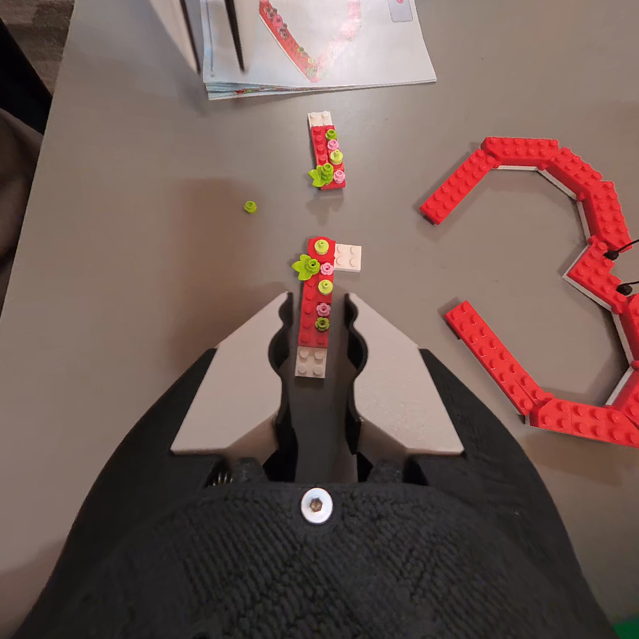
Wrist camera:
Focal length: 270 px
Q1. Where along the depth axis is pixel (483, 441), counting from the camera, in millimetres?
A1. 65

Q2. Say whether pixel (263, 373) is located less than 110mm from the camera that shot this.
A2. Yes.

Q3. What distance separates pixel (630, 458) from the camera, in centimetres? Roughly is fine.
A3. 14

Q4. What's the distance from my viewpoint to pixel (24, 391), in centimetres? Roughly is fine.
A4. 14

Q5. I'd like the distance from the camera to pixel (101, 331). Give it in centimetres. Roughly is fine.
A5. 15

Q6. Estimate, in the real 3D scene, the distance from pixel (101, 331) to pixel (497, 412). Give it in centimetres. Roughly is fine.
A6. 22

